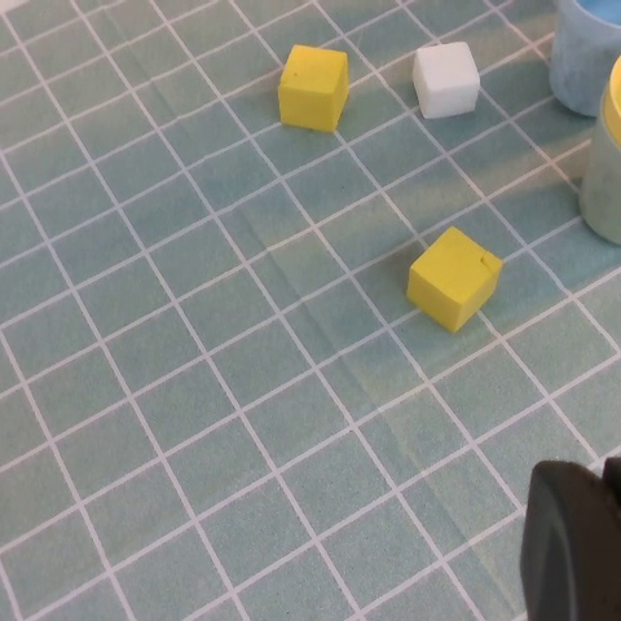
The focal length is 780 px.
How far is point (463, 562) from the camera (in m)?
0.387
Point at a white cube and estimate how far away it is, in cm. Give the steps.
Position in the image: (446, 78)
Endpoints: (441, 45), (451, 116)
Size in the image = √((451 - 441)² + (116 - 45)²) = 72 px
Actual size ≈ 4.3 cm
Distance from the camera = focal length · actual size / size in the image = 780 · 4.3 / 72 = 46.6 cm
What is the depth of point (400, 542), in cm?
39.4
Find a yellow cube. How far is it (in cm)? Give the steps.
Position in the image: (315, 76)
Endpoints: (306, 126), (320, 49)
Size in the image = √((320 - 306)² + (126 - 49)²) = 78 px
Actual size ≈ 4.8 cm
Distance from the camera = focal length · actual size / size in the image = 780 · 4.8 / 78 = 48.0 cm
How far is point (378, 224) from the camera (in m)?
0.479
